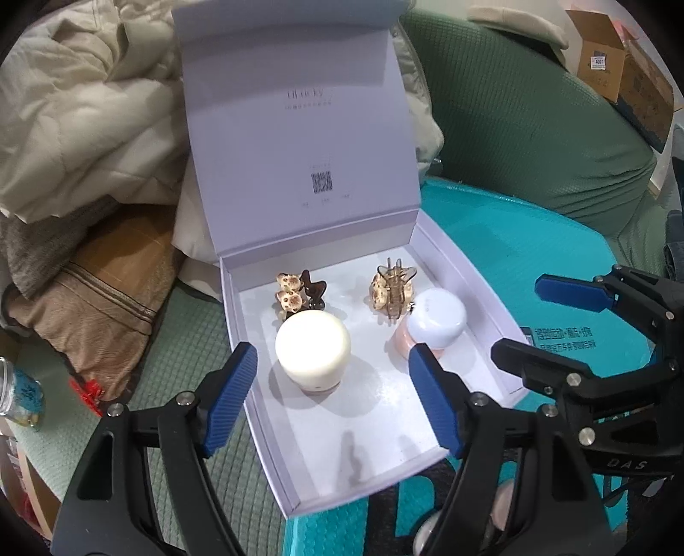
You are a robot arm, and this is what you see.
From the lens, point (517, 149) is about 0.374 m away.
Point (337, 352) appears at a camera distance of 0.168 m.
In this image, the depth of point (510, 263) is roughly 0.310 m.
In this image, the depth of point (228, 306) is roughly 0.200 m.
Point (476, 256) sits 0.314 m from the camera.
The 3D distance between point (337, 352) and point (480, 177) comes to 0.462 m.
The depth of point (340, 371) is 0.176 m.
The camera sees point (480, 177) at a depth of 0.436 m.
